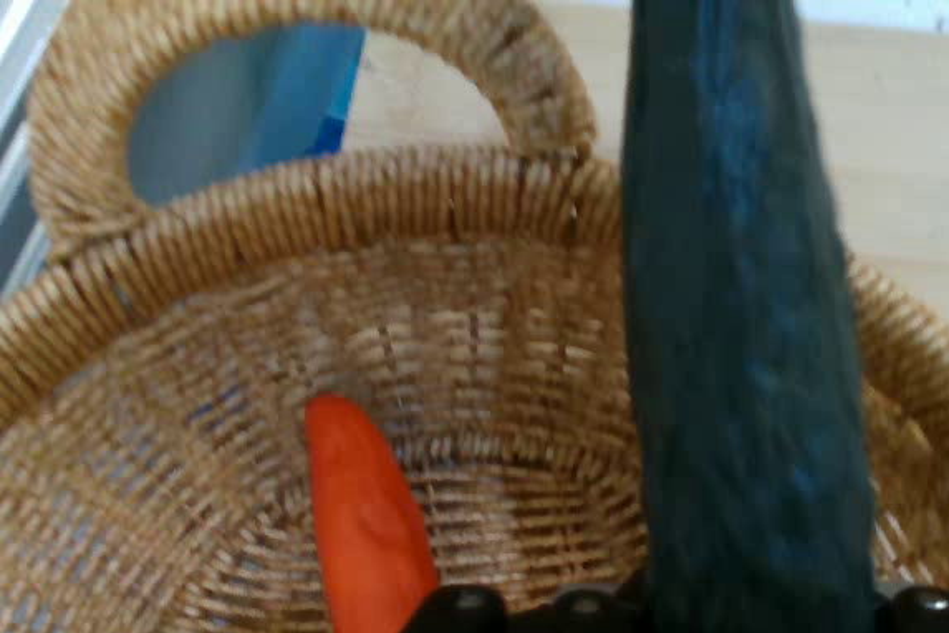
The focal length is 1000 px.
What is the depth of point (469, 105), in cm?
31.1
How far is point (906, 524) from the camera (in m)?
0.211
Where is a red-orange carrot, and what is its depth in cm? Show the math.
Location: (368, 531)
Edges: (319, 547), (422, 523)
Apparent size = √((422 - 319)² + (547 - 523)²) = 106 px
Real size ≈ 2.4 cm
Distance from the camera = focal length × real size / apparent size = 1000 × 2.4 / 106 = 22.6 cm
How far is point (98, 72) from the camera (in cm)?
18.0
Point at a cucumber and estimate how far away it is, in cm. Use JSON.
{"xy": [754, 381], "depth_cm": 12.4}
